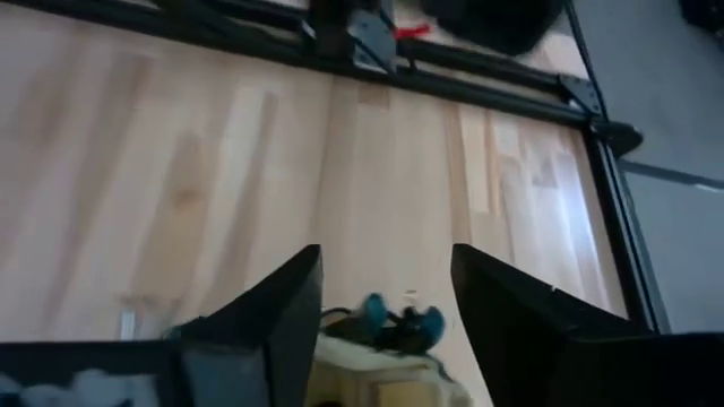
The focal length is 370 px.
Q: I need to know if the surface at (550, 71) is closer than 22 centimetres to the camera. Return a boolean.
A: false
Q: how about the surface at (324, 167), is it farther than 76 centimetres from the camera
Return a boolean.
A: false
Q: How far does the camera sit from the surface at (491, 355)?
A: 8.3 centimetres, roughly.
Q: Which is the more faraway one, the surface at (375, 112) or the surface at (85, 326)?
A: The surface at (375, 112), it's more distant.
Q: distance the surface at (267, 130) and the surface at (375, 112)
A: roughly 12.4 centimetres
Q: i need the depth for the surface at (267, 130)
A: I'd say 37.8 centimetres.
